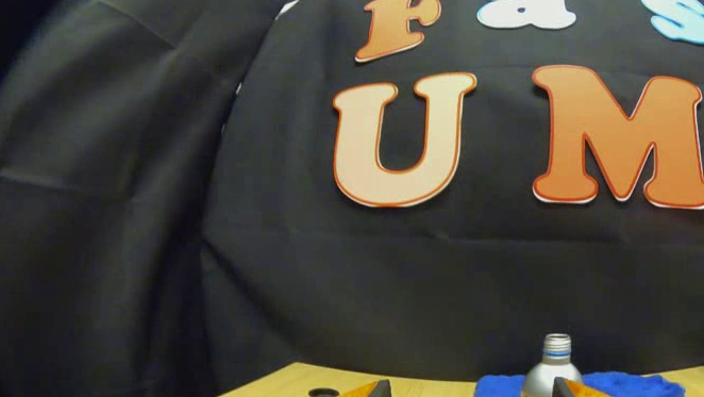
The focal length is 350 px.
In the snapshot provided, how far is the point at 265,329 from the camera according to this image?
69.8cm

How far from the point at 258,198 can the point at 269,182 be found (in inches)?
1.83

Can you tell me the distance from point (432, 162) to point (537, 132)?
20.8 cm

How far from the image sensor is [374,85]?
0.747 metres

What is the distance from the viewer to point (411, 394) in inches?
19.47

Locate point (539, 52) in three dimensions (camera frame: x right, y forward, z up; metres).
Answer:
(0.365, 0.591, 0.375)

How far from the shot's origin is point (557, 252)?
495mm

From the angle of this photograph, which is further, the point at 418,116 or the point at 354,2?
the point at 354,2

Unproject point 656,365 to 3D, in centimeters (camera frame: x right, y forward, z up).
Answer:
(57.1, 38.4, -37.0)

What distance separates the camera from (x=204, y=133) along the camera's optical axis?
2.755 feet

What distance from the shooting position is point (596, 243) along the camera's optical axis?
18.47 inches

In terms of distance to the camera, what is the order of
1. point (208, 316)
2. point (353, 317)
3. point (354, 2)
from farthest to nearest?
point (354, 2), point (208, 316), point (353, 317)

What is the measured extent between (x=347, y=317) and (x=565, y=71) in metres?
0.710

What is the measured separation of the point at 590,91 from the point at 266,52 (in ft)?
3.010

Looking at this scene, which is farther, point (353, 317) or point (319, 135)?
point (319, 135)

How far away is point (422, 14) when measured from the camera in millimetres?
787

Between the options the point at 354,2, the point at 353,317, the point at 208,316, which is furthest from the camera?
the point at 354,2

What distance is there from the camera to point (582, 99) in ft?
1.695

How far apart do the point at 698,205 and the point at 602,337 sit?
1.167ft

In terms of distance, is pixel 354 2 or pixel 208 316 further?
pixel 354 2

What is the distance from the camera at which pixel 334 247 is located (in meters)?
0.663

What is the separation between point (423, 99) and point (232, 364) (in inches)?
31.85

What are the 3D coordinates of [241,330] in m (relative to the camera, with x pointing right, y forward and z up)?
(-0.279, 0.717, -0.325)
